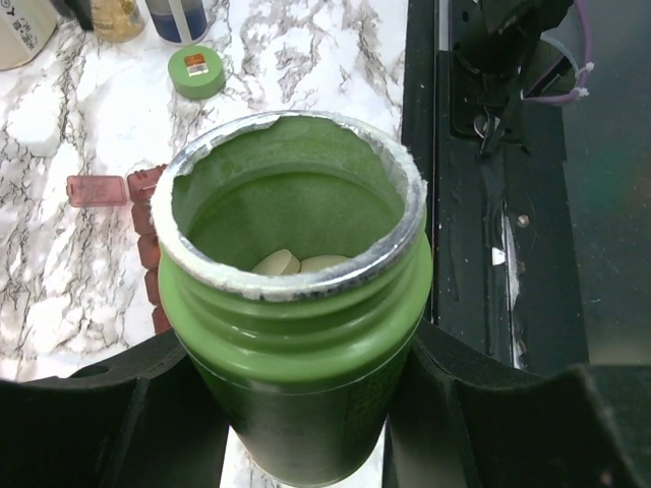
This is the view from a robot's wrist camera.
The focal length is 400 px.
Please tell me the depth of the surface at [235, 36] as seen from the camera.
~40.7 centimeters
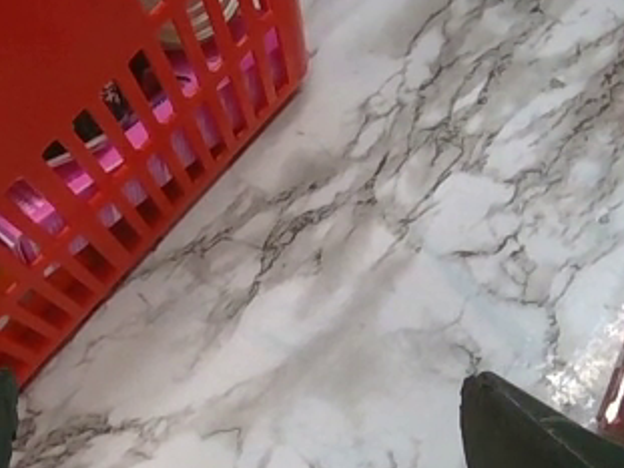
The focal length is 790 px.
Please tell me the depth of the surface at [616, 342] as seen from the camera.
~30.8 centimeters
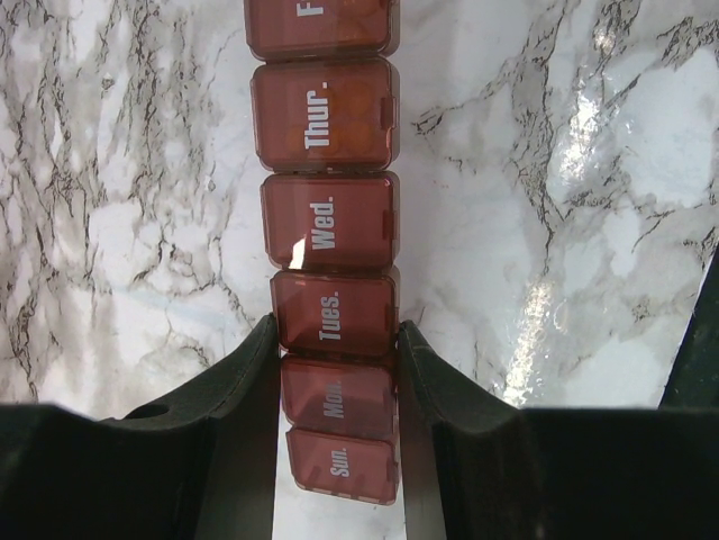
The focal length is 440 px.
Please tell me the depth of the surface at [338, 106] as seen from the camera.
~11.4 centimeters
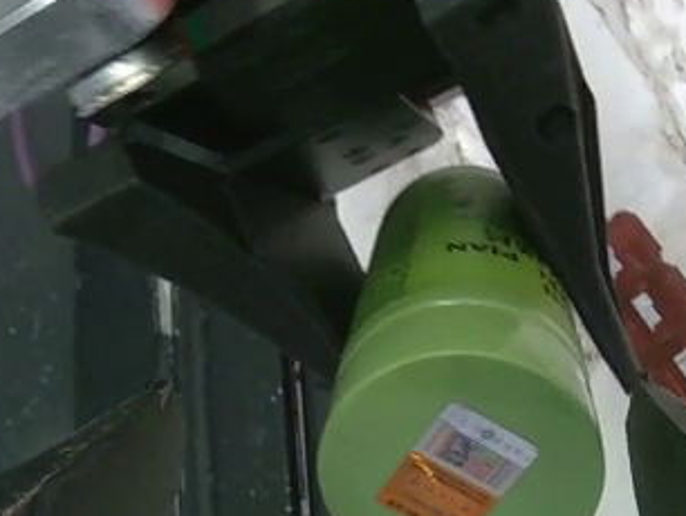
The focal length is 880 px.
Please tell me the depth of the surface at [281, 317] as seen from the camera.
~19.4 centimeters
